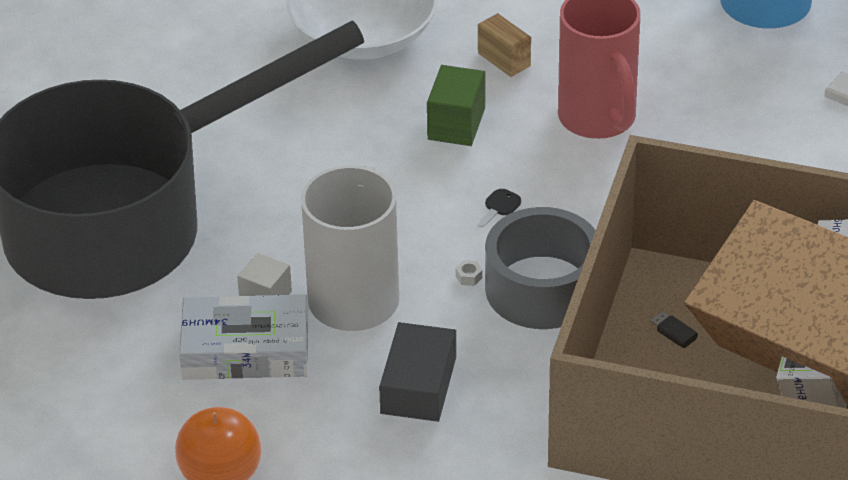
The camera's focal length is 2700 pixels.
> What's the z-distance of the nut at x=470, y=268 from the camera?
[A] 1.32 m
[B] 2.23 m
B
> What's the z-distance of point x=631, y=232 from the camera?
[A] 2.23 m
[B] 3.77 m
A
> What's the z-distance of the block at x=264, y=277 from the camera?
[A] 2.19 m
[B] 1.00 m
A
> What's the z-distance of the bowl at x=372, y=17 from the camera?
[A] 2.47 m
[B] 0.33 m
[C] 1.27 m
[D] 0.65 m
A
> What's the z-distance of point x=22, y=121 from the camera?
[A] 3.46 m
[B] 2.26 m
[C] 1.48 m
B
> What's the z-distance of point x=358, y=198 from the camera?
[A] 0.63 m
[B] 2.18 m
[C] 1.18 m
[D] 0.34 m
B
